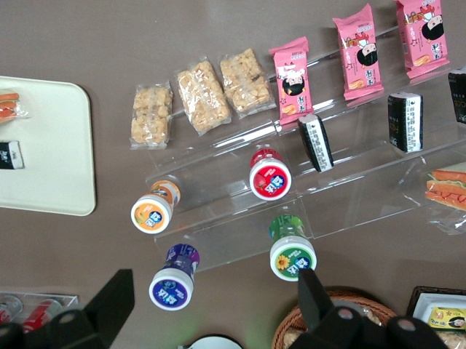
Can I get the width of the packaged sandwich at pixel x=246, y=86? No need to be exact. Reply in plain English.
The breadth of the packaged sandwich at pixel x=246, y=86 is about 7 cm.
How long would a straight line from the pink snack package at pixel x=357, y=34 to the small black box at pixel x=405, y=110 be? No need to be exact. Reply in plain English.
The distance separating the pink snack package at pixel x=357, y=34 and the small black box at pixel x=405, y=110 is roughly 14 cm.
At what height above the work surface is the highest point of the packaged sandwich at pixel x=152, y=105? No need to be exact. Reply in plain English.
Measured up from the work surface, the highest point of the packaged sandwich at pixel x=152, y=105 is at 6 cm.
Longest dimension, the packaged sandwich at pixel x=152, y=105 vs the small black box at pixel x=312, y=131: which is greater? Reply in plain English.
In the comparison of the packaged sandwich at pixel x=152, y=105 and the small black box at pixel x=312, y=131, the larger is the packaged sandwich.
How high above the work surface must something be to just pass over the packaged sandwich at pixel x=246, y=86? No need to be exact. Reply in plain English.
Measured up from the work surface, the highest point of the packaged sandwich at pixel x=246, y=86 is at 6 cm.
